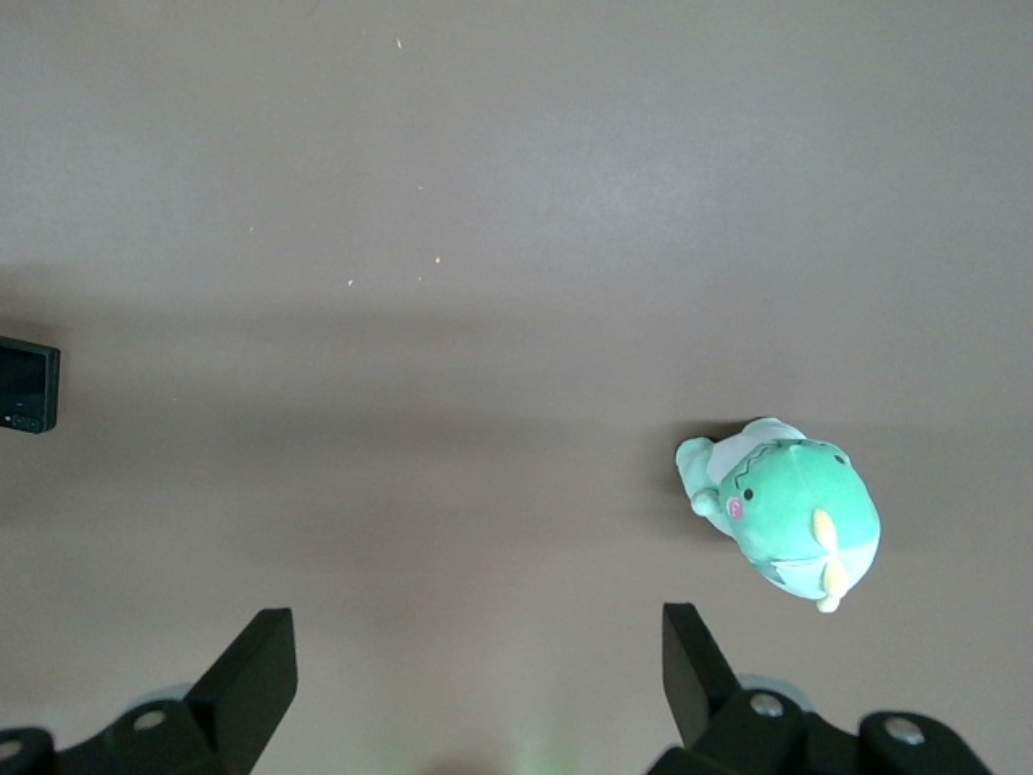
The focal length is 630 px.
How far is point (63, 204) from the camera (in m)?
0.549
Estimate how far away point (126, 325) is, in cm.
57.4
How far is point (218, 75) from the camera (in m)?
0.522
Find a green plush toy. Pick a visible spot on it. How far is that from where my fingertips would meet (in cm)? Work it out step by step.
Where the fingertips would meet: pixel (478, 617), depth ≈ 16.4 cm
Green plush toy: pixel (788, 514), depth ≈ 41.9 cm
Ahead = object depth − fingertip depth = 41.9 − 16.4 = 25.5 cm
Right of the fingertips ≈ 19.2 cm
Down from the fingertips ≈ 2.4 cm
Straight-line distance = √(ahead² + right² + down²) = √(25.5² + 19.2² + 2.4²) = 32.0 cm
